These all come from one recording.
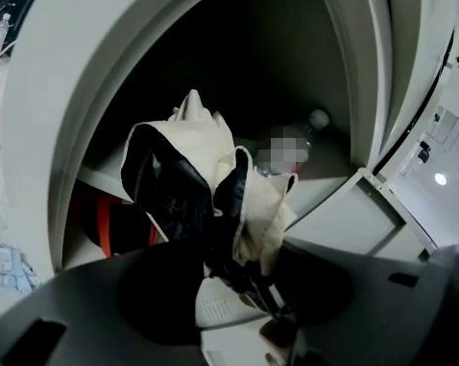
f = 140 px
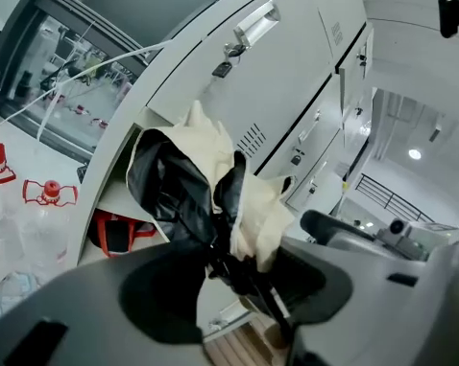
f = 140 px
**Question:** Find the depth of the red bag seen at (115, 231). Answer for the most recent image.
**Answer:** 38.3 cm

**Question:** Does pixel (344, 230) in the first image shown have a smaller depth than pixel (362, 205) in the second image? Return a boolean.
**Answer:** true

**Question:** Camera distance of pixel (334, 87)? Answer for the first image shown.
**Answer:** 13.3 cm

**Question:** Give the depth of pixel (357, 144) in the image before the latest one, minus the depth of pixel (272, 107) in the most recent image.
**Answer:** -14.5 cm

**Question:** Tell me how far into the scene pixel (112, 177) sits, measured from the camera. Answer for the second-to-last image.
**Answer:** 11.2 cm

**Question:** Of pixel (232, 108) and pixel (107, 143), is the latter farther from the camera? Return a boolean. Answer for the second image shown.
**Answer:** false

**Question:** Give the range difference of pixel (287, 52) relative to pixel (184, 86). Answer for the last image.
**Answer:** 4.0 cm

